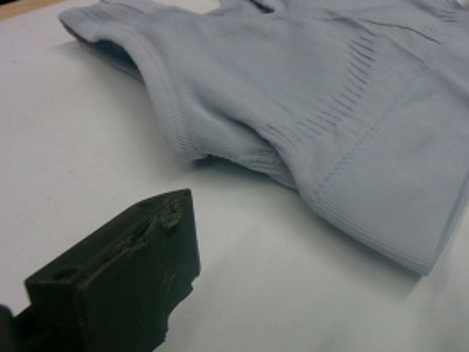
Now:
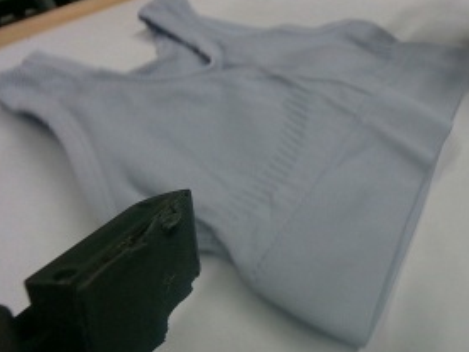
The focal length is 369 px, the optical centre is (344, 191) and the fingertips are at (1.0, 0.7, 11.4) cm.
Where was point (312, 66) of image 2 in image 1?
[379, 14]
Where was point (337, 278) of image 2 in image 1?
[399, 208]
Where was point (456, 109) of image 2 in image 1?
out of view
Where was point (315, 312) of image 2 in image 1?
[377, 237]
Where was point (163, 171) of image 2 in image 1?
[230, 92]
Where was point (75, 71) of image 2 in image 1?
[148, 9]
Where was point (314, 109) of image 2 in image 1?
[380, 51]
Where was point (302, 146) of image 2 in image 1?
[367, 84]
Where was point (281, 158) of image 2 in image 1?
[346, 93]
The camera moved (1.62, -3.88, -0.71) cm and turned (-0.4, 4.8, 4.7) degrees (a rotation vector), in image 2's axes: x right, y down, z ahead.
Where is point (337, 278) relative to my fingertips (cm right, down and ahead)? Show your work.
In image 1: (399, 208)
Lens distortion: small
Without the rotation = (399, 208) rotated by (0.4, -4.8, -4.7) degrees = (369, 202)
Disparity in y = 202 - 278 = -76 px
Pixels from centre = 202 - 191 = 11 px
Depth = (focal length * move down - pixels from centre * move ahead) / disparity = (369 * (-3.88) - 11 * (-0.71)) / (-76) = (-1431.72 - (-7.81)) / (-76) = -1423.91 / (-76) = 18.7 cm
Right of the camera = (x - centre x) * depth / focal length = (337 - 344) * 18.7 / 369 = -0.4 cm
Down from the camera = (y - centre y) * depth / focal length = (278 - 191) * 18.7 / 369 = 4.4 cm
Offset = (right, down, depth) - fingertips = (-0.4, 4.4, 18.7) - (1.0, 0.7, 11.4) = (-1.4, 3.7, 7.3) cm
Would the fingertips close on that exact spot? no
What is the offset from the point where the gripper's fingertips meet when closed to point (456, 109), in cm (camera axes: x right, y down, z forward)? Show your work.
In image 1: out of view, so can't triangulate
Estimated depth ~ 29.8 cm
Right of the camera = (x - centre x) * depth / focal length = (456 - 344) * 29.8 / 369 = 9.0 cm
Down from the camera = (y - centre y) * depth / focal length = (109 - 191) * 29.8 / 369 = -6.6 cm
Offset = (right, down, depth) - fingertips = (9.0, -6.6, 29.8) - (1.0, 0.7, 11.4) = (8.0, -7.3, 18.4) cm
Would the fingertips close on that exact spot? no
